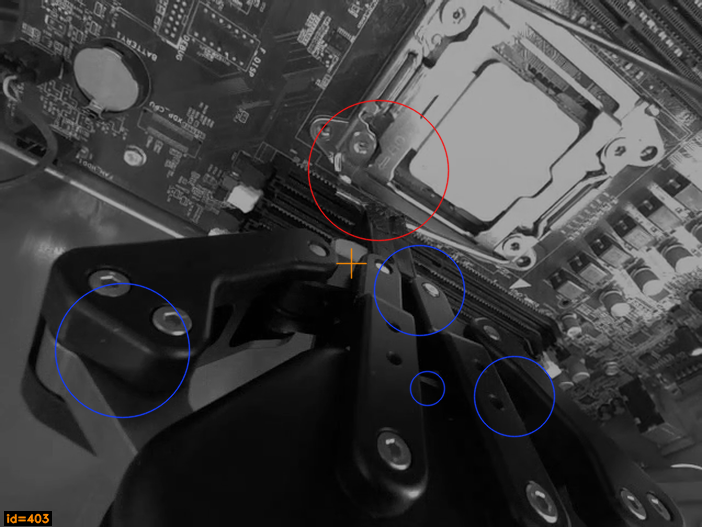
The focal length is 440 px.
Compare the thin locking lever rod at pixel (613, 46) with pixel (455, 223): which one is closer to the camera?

the thin locking lever rod at pixel (613, 46)

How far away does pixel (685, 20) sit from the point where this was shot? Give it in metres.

around 0.120 m

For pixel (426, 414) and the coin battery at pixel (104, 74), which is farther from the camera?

the coin battery at pixel (104, 74)

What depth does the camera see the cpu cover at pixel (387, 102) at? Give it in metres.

around 0.135 m

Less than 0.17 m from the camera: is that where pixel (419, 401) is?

yes

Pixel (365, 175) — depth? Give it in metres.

around 0.152 m

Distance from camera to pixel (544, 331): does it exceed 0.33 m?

no

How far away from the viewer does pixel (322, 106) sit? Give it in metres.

around 0.142 m

